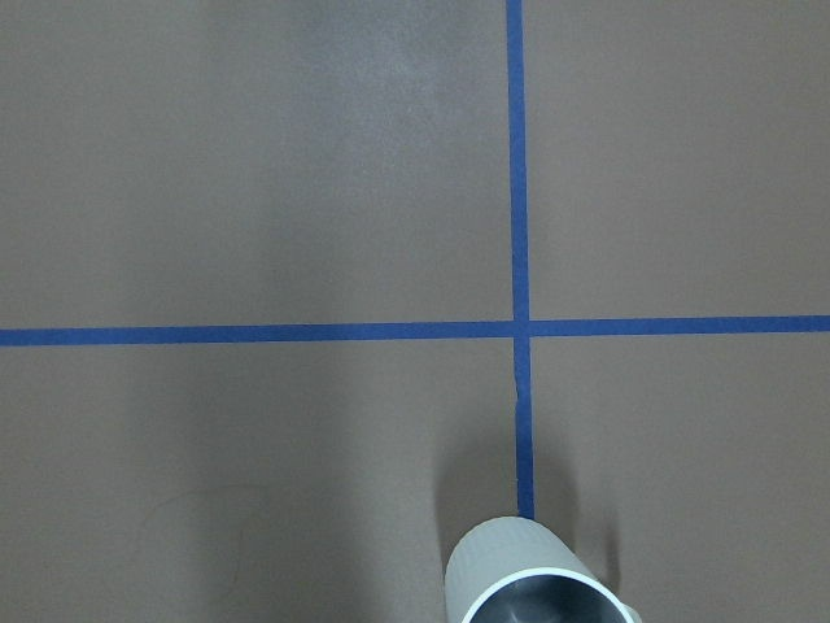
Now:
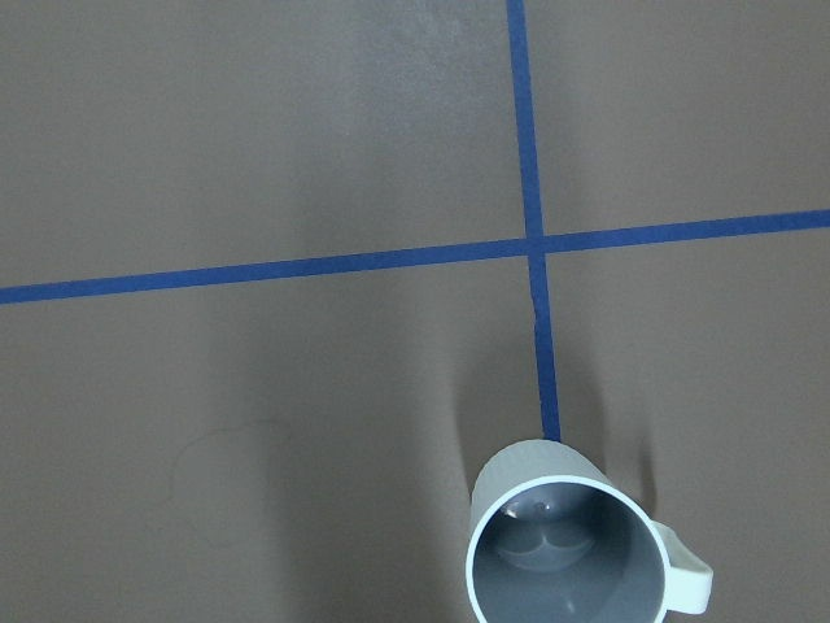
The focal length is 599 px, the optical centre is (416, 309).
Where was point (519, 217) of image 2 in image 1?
[507, 300]
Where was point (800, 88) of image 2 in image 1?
[766, 204]
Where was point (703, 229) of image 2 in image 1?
[675, 324]
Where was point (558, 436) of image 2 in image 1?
[532, 514]
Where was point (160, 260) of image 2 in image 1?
[147, 315]
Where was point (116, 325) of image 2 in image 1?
[94, 378]
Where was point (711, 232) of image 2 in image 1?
[682, 329]
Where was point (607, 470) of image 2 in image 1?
[576, 548]
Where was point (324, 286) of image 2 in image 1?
[314, 353]
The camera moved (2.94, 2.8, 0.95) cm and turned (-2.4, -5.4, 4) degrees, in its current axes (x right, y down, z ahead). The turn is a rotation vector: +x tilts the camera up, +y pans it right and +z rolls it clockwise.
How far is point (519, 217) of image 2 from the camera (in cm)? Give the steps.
In image 1: (507, 300)
Lens distortion: small
With the camera's turn undone = (507, 300) rotated by (2.4, 5.4, -4) degrees = (564, 266)
Parallax in y = 266 − 217 = 49 px
Pixels from centre = 266 − 309 = -43 px
Depth = (focal length × move down − pixels from centre × move ahead) / parallax = (599 × 2.8 − (-43) × 0.95) / 49 = (1677.2 − (-40.85)) / 49 = 1718.05 / 49 = 35.1 cm
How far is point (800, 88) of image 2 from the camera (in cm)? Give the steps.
In image 1: (766, 204)
Lens distortion: small
With the camera's turn undone = (766, 204) rotated by (2.4, 5.4, -4) degrees = (840, 142)
Parallax in y = 142 − 88 = 54 px
Pixels from centre = 142 − 309 = -167 px
Depth = (focal length × move down − pixels from centre × move ahead) / parallax = (599 × 2.8 − (-167) × 0.95) / 54 = (1677.2 − (-158.65)) / 54 = 1835.85 / 54 = 34.0 cm
